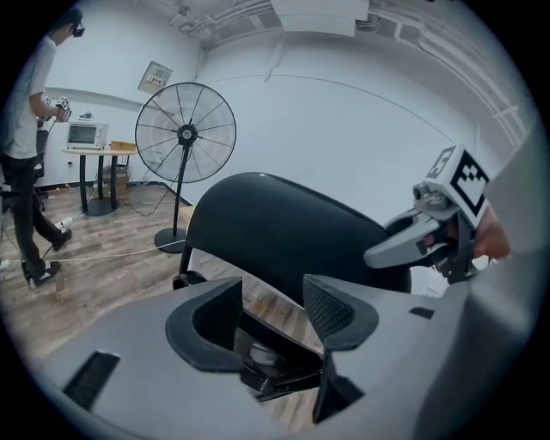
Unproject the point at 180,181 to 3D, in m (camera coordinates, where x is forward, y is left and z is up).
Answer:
(0.977, 0.823, 0.312)

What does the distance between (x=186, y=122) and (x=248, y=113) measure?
0.915 m

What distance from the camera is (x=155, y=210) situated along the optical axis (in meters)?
1.498

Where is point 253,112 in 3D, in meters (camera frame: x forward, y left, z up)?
(1.336, 0.244, 1.298)

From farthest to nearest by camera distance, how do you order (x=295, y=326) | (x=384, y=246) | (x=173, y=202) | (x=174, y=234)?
(x=173, y=202) → (x=174, y=234) → (x=295, y=326) → (x=384, y=246)

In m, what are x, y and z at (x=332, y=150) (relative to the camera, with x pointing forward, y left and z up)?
(1.120, -0.567, 0.646)

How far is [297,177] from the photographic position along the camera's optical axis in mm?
1290

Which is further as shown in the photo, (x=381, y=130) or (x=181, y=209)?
(x=381, y=130)

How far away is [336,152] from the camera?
1.109 meters

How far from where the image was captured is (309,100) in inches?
42.95

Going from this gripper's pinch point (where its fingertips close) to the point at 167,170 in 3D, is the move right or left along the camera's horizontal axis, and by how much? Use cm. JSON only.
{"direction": "left", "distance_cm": 87.7}

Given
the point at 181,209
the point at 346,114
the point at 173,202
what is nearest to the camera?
the point at 181,209

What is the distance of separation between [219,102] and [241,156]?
0.729m

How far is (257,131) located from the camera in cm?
136.5

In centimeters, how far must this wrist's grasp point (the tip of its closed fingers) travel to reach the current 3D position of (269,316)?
109.6

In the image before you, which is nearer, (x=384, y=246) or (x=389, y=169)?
(x=384, y=246)

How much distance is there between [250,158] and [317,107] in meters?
0.936

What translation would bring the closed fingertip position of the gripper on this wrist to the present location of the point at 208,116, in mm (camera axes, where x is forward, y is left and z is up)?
(699, 524, 851)

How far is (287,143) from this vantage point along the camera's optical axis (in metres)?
1.265

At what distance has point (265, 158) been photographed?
4.541 ft

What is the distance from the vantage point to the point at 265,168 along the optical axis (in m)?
1.401

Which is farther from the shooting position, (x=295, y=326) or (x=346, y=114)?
(x=346, y=114)

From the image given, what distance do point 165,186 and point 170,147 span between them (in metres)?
2.126

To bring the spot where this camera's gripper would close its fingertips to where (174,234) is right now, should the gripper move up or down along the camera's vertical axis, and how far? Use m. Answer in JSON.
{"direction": "down", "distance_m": 0.131}

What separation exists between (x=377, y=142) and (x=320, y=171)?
643 millimetres

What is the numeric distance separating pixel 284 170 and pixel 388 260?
4.390 feet

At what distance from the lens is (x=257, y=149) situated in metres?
1.401
